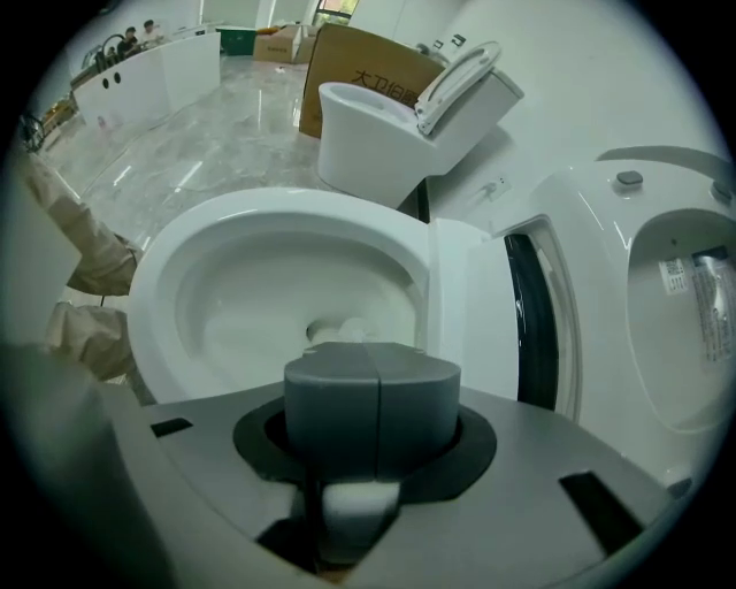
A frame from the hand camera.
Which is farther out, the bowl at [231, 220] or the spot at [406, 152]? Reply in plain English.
It's the spot at [406, 152].
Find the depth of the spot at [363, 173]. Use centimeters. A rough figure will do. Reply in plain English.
The depth is 64 cm.
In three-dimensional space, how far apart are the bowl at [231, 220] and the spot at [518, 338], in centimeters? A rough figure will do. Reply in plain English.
Roughly 35 cm.
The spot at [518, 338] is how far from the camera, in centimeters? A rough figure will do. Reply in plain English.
Around 14 cm.
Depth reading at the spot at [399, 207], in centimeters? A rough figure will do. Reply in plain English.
Maybe 85 cm.
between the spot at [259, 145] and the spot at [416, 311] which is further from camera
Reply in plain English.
The spot at [259, 145] is more distant.
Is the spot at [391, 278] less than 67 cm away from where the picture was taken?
Yes.
